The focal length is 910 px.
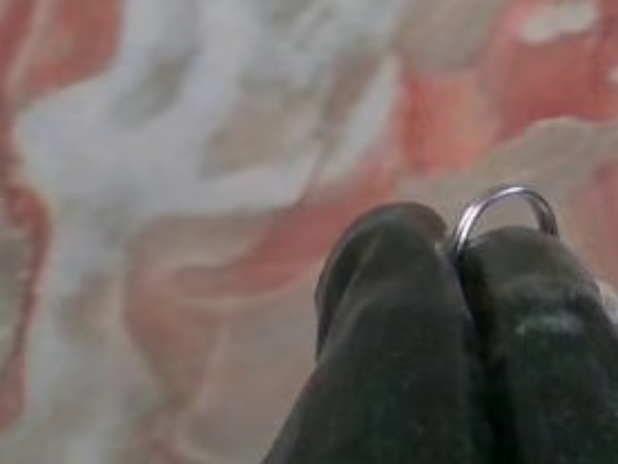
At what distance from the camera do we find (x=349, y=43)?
221 millimetres

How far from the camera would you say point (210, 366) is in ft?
0.909

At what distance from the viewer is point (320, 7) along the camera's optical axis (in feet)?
0.696

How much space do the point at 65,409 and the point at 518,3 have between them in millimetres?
168

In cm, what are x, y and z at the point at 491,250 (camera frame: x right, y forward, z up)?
(1.8, 8.6, -0.2)

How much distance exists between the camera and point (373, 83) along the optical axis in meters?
0.231

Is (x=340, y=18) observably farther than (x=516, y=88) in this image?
No

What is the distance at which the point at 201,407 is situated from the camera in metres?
0.287

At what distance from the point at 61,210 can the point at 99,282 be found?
0.026 m

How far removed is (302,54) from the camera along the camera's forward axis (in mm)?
218

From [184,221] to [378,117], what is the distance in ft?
0.187

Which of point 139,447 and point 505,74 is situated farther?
point 139,447

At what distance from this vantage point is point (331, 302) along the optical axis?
0.300ft

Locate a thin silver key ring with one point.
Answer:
[505, 206]

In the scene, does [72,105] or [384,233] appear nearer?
[384,233]

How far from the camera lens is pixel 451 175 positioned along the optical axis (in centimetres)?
26.3

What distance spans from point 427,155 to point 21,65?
109 millimetres

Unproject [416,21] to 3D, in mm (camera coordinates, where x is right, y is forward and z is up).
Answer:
(26, 225, 52)
